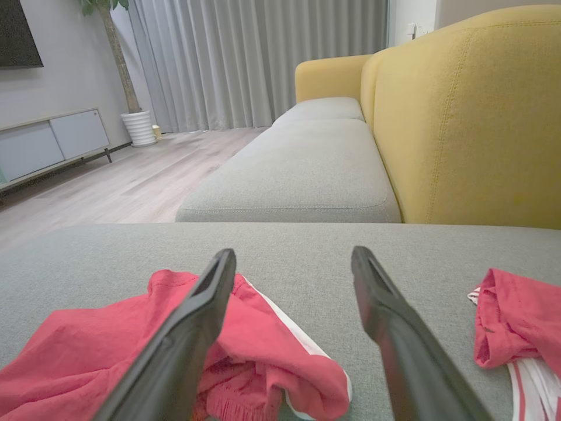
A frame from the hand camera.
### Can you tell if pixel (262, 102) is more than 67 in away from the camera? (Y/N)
Y

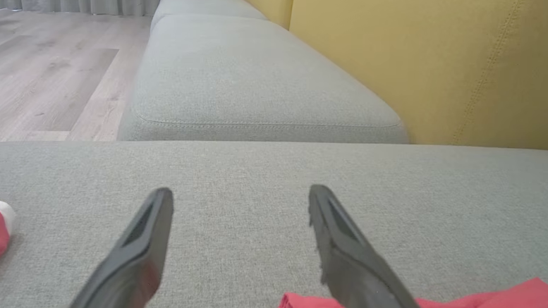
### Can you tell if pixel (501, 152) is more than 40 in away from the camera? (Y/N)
N

